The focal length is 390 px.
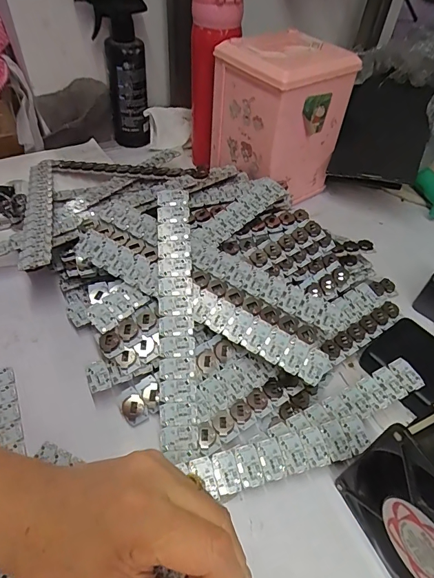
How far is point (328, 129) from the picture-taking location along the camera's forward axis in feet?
1.59

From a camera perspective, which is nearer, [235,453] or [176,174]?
[235,453]

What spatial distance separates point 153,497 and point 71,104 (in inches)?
22.99

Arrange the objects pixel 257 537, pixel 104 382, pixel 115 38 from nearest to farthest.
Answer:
1. pixel 257 537
2. pixel 104 382
3. pixel 115 38

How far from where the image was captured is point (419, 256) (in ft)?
1.69

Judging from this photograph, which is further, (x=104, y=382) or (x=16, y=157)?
(x=16, y=157)

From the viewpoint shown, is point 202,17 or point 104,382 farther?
point 202,17

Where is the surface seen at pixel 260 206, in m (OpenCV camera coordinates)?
(0.048, -0.090, 0.424)

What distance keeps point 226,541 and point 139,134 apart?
0.59 meters

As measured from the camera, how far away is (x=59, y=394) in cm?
33.4

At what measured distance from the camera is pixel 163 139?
62.1 cm

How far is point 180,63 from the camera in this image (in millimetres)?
583

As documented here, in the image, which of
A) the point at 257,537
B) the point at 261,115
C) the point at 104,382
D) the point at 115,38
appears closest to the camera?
the point at 257,537

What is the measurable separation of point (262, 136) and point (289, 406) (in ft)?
0.99

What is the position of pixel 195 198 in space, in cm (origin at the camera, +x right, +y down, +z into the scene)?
(-2.5, -10.5, 45.0)

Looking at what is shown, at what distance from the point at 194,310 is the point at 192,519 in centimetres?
18.6

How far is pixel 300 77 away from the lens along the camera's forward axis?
1.305 feet

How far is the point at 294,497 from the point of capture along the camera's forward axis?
0.976ft

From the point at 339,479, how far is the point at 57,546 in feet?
0.70

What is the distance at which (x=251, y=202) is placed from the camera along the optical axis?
0.42 meters

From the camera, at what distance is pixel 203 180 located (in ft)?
1.53

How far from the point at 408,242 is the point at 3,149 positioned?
2.003ft

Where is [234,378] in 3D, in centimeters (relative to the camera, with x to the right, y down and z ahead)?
(1.6, 8.0, 34.6)
